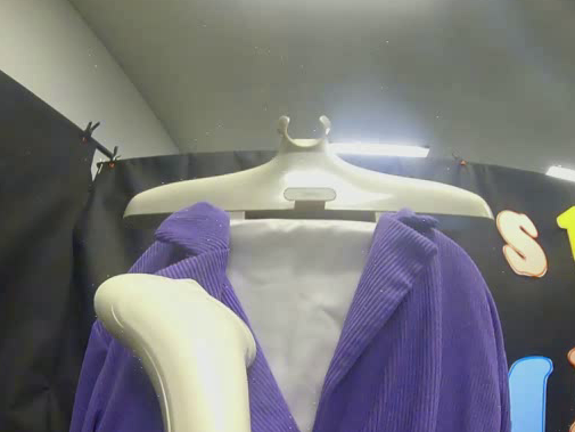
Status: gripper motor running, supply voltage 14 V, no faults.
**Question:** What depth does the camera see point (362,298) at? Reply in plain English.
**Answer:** 24.7 cm.

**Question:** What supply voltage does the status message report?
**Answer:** 14 V

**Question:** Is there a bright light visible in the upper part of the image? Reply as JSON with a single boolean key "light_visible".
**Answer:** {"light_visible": true}

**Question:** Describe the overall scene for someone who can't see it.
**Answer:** A purple ribbed garment with a pale lining hangs on a wide cream-coloured hanger, with a rounded cream-coloured object in front of it. Behind it is a black backdrop with colourful letter-like shapes on the right. A grey ceiling with bright lights is overhead.

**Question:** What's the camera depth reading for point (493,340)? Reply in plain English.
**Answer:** Estimated at 25.0 cm.

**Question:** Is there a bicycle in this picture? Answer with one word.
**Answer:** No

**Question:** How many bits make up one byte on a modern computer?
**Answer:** Eight bits

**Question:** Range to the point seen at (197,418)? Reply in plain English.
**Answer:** Around 10.4 cm.

